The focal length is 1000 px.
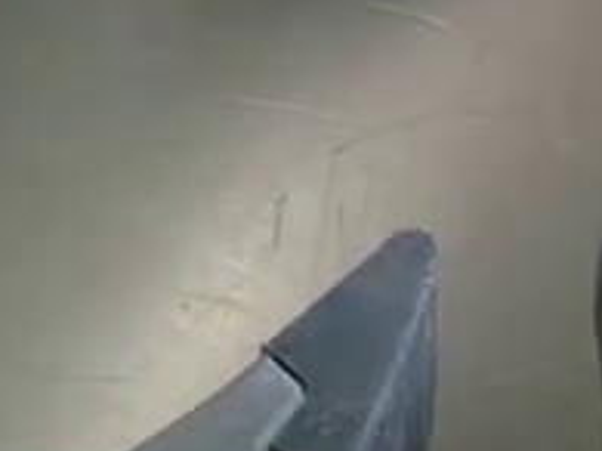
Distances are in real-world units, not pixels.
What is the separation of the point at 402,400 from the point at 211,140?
191 millimetres

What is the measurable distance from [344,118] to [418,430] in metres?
0.178

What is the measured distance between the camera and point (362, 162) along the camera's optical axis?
0.259m

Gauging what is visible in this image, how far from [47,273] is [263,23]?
8.4cm

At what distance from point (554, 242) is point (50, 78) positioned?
13.7cm

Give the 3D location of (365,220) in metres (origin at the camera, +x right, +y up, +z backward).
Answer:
(0.017, 0.002, -0.255)

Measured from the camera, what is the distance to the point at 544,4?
10.50 inches

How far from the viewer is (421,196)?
0.256m

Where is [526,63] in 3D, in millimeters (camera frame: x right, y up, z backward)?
(61, 44, -263)

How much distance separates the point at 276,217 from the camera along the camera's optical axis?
0.256 meters

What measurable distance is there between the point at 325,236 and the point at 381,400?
18.5 cm

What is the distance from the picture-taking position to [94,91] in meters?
0.267

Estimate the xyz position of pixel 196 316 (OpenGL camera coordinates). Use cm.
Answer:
(-2.5, -2.1, -25.2)

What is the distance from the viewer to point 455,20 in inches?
10.50

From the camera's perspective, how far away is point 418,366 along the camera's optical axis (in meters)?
0.085

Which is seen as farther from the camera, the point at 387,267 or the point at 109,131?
the point at 109,131

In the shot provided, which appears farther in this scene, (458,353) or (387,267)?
(458,353)

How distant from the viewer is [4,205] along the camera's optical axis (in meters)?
0.261

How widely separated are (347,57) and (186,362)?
3.47 inches

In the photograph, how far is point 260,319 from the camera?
0.822 feet
